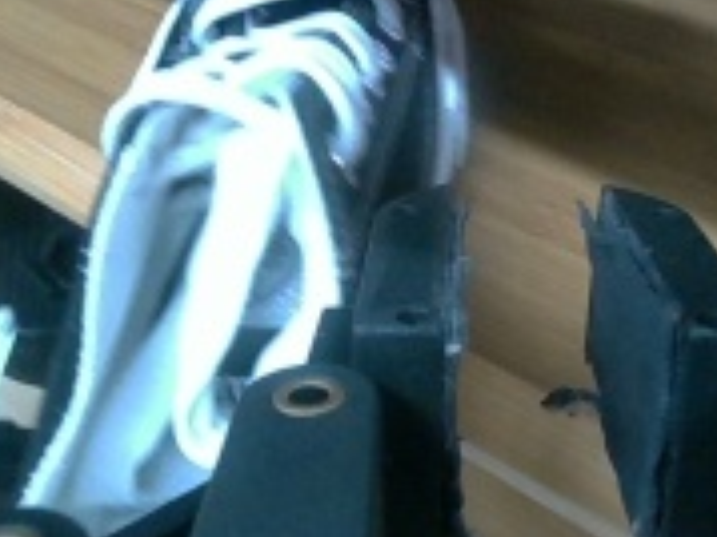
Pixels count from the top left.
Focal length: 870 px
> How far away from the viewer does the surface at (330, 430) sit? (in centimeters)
Somewhere near 6.8 centimeters.
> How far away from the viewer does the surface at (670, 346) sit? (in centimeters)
Somewhere near 7.5 centimeters.
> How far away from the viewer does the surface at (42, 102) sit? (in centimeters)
Somewhere near 28.8 centimeters.
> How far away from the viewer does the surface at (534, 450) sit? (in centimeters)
Somewhere near 19.0 centimeters.
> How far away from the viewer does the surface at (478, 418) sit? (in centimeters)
Somewhere near 19.7 centimeters.
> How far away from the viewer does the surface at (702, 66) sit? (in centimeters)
Somewhere near 26.4 centimeters.
